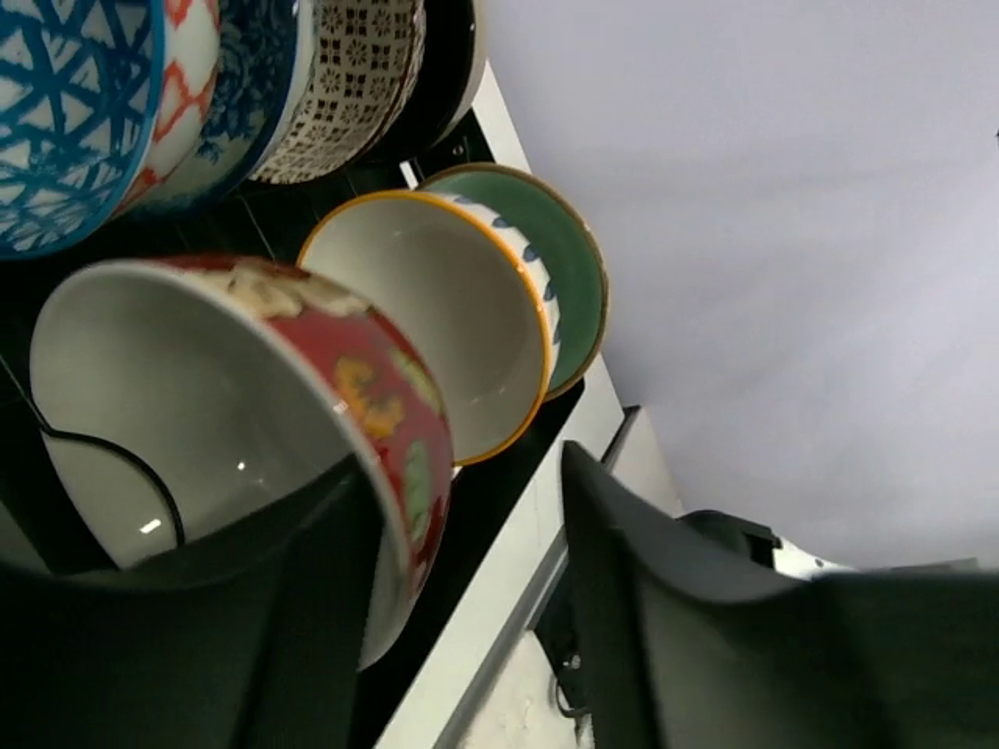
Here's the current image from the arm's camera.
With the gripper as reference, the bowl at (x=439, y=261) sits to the left.
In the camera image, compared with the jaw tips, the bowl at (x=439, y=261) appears higher.
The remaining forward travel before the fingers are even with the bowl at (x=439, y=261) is 4.2 inches.
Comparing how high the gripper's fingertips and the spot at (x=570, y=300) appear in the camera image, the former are lower.
